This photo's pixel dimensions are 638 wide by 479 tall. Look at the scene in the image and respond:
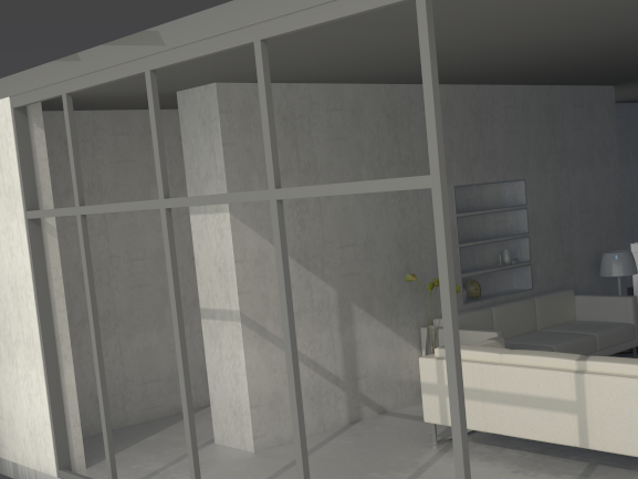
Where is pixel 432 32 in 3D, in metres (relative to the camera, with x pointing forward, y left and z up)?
(3.65, -0.42, 0.77)

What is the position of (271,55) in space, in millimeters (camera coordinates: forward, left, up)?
(5504, 257, 1011)

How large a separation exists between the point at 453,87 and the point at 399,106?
66 centimetres

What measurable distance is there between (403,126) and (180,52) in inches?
120

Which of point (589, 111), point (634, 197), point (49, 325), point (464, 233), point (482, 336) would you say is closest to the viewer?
point (49, 325)

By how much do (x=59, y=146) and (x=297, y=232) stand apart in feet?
6.66

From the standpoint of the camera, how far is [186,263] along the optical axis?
832 centimetres

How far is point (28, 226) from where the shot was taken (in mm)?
6527

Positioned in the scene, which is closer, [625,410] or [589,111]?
[625,410]

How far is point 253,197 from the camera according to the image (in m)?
4.59

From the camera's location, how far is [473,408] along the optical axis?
6.07 meters

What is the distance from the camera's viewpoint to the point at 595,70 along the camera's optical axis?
7.77 metres

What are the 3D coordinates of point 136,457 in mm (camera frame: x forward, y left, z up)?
(6933, 1269, -1523)

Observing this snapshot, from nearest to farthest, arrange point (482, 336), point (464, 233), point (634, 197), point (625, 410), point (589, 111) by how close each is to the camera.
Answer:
point (625, 410) → point (482, 336) → point (464, 233) → point (589, 111) → point (634, 197)

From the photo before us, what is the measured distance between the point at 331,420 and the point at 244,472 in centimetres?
107

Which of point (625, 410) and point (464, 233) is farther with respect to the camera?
point (464, 233)

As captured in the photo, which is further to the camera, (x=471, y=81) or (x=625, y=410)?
(x=471, y=81)

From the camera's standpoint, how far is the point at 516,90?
8.55 metres

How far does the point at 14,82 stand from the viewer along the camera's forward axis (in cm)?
641

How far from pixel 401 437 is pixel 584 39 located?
2.89 metres

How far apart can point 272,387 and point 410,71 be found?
2.39m

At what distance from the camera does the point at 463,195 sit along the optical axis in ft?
27.6

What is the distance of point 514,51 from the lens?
20.1 feet
